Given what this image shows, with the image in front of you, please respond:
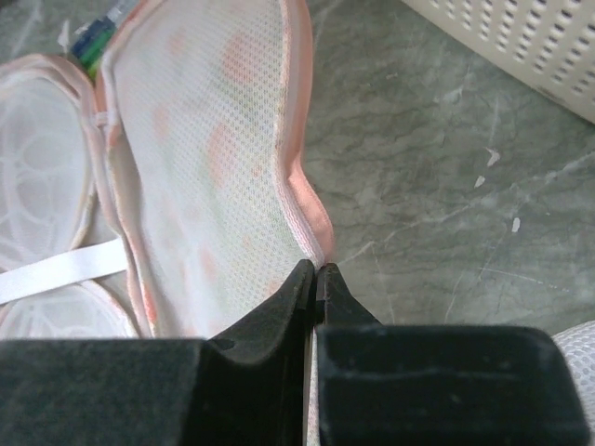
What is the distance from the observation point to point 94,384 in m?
0.03

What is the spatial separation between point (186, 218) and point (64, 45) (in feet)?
0.73

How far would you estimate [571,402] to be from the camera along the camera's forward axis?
29 millimetres

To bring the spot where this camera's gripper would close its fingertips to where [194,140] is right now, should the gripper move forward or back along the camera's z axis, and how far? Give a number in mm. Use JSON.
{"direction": "forward", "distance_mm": 54}

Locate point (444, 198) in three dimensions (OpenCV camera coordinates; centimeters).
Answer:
(8.7, -1.5, 23.1)

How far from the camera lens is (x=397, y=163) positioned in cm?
24.2

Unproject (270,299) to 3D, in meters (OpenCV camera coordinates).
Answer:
(-0.007, 0.019, 0.103)

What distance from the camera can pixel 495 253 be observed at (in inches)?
8.68

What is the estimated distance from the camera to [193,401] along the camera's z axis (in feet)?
0.11

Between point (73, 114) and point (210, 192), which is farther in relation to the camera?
point (73, 114)

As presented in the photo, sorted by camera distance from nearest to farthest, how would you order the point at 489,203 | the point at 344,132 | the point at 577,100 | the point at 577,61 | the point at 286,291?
the point at 286,291
the point at 577,61
the point at 577,100
the point at 489,203
the point at 344,132

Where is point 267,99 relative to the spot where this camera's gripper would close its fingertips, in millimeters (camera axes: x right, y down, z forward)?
(-20, -69, 19)

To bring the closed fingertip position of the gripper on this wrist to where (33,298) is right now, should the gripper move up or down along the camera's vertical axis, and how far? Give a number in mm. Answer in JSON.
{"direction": "down", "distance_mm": 39}

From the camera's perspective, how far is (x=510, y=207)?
0.22 meters

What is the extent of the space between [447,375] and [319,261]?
117 millimetres

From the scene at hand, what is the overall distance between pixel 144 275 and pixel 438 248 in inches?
7.36

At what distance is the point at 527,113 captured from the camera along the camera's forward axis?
0.22 meters

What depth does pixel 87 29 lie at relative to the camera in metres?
0.31

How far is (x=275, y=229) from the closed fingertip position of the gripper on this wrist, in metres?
0.03

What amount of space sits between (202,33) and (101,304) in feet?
0.65

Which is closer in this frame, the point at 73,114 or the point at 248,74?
the point at 248,74

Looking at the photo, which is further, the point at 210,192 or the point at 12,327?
the point at 12,327

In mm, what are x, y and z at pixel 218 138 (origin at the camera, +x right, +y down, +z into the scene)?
(-36, -39, 190)

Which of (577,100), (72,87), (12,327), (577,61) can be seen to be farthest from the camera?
(12,327)

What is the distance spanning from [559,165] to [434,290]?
0.10 meters

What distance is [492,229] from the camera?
0.22m

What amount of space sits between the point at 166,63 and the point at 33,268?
0.647 ft
